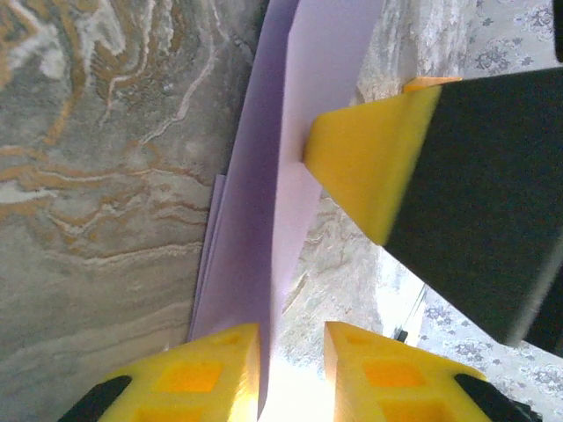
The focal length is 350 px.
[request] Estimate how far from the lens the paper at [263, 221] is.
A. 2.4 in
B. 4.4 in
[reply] B
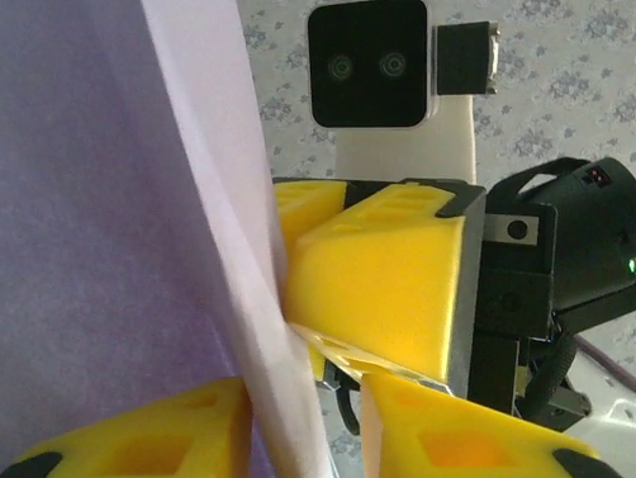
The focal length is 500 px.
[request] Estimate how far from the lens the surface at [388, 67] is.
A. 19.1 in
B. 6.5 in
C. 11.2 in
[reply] B
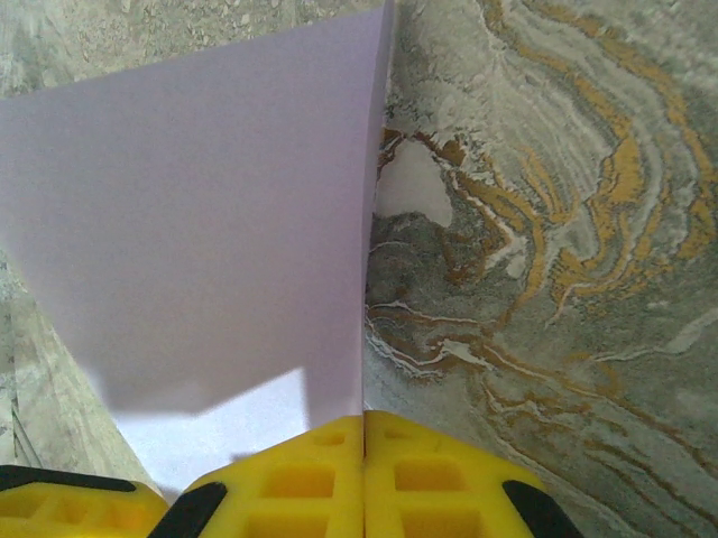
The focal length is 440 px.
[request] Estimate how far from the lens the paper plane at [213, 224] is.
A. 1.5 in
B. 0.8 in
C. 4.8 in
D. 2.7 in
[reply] C
